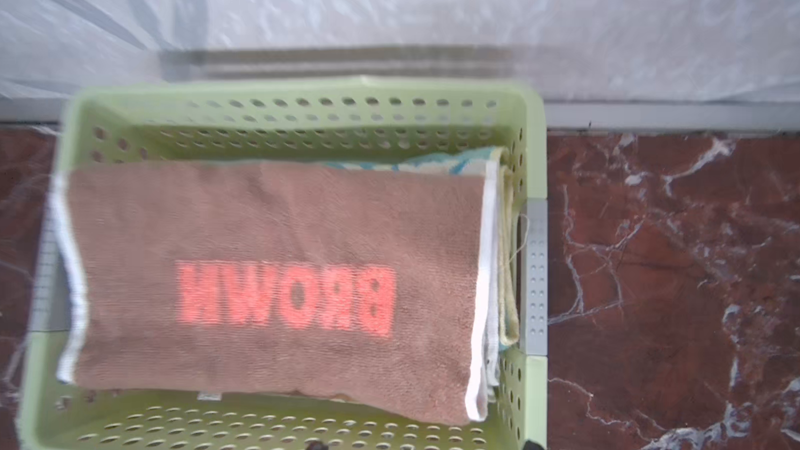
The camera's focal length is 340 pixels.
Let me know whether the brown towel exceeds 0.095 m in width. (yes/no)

Yes

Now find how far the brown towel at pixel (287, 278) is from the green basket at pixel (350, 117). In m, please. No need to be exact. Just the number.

0.11

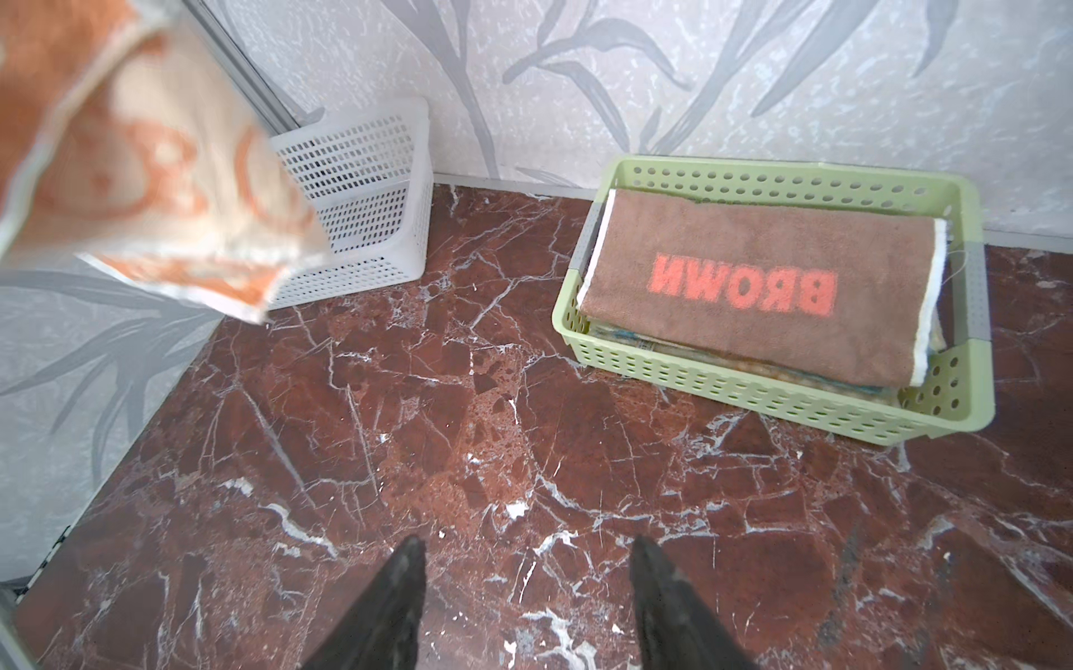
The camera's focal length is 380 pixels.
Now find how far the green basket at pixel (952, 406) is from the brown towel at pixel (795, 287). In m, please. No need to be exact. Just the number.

0.12

